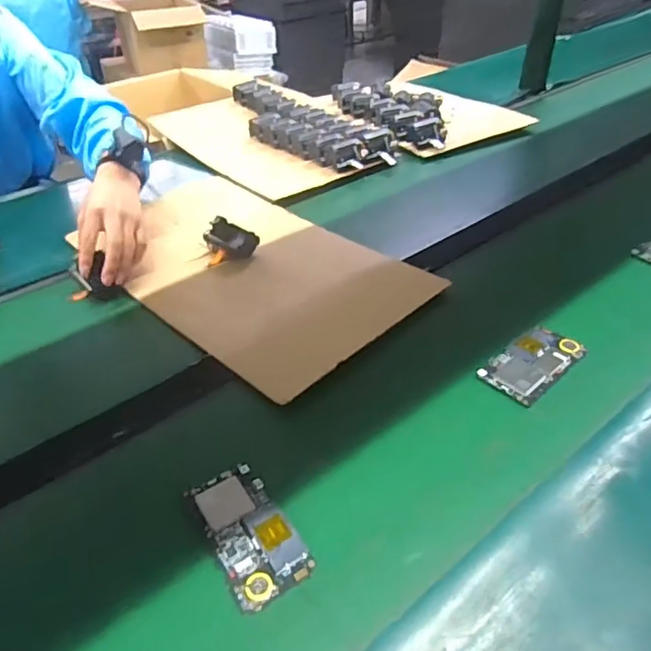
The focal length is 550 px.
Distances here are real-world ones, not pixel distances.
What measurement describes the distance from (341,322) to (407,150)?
56.4 centimetres

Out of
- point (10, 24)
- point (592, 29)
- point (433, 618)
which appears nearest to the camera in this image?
point (433, 618)

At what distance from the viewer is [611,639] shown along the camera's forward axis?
15.24 inches

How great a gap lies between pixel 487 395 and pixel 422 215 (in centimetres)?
55.2

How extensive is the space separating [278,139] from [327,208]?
0.176 metres

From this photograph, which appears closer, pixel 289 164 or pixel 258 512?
pixel 258 512

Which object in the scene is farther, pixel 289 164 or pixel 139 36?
pixel 139 36

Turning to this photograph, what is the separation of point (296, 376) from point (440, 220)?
21.80 inches

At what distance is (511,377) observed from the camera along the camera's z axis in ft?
1.916

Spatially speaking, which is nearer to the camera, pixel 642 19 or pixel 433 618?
pixel 433 618

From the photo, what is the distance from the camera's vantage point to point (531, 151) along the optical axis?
3.694 ft

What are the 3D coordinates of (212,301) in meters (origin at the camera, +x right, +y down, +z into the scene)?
(-0.148, -0.031, 0.717)

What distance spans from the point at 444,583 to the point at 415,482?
0.091 metres

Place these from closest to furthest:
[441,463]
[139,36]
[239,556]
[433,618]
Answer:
[433,618]
[239,556]
[441,463]
[139,36]

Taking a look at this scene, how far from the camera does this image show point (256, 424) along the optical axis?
55.3cm

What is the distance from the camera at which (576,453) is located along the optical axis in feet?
1.619

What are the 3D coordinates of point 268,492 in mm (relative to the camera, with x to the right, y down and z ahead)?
(-51, 148, 485)

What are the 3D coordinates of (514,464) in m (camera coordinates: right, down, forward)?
(0.165, 0.121, 0.482)

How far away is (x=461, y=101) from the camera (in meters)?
1.221

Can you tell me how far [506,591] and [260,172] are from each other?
2.788 feet

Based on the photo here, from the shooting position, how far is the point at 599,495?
45.9 centimetres

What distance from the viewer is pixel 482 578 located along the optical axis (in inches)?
16.20

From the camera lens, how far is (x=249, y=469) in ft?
1.663
